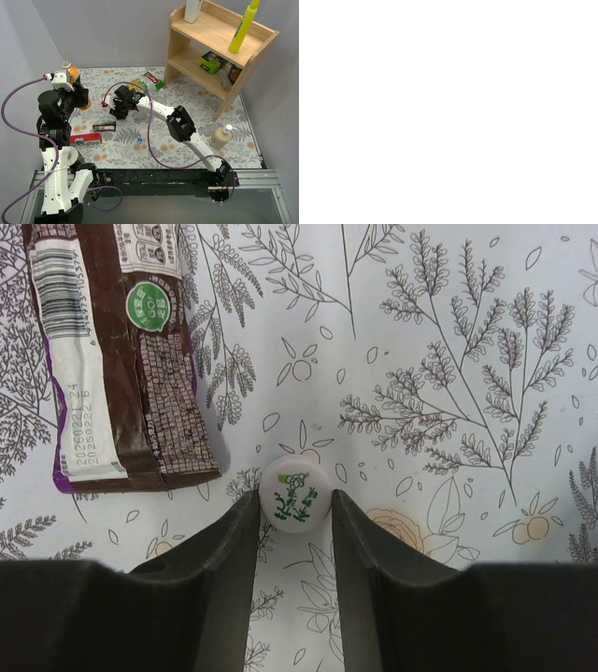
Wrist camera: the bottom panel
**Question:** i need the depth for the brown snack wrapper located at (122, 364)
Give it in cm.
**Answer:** The camera is 12.7 centimetres from the brown snack wrapper located at (122, 364).

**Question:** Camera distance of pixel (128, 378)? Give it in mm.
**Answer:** Depth: 128 millimetres.

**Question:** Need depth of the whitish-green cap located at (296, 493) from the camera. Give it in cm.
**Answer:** Maybe 14.3 centimetres.

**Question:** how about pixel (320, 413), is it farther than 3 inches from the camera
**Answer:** Yep.

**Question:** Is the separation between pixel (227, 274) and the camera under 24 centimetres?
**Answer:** Yep.

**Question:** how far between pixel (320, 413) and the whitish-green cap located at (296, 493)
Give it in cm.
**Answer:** I'd say 3.4 centimetres.

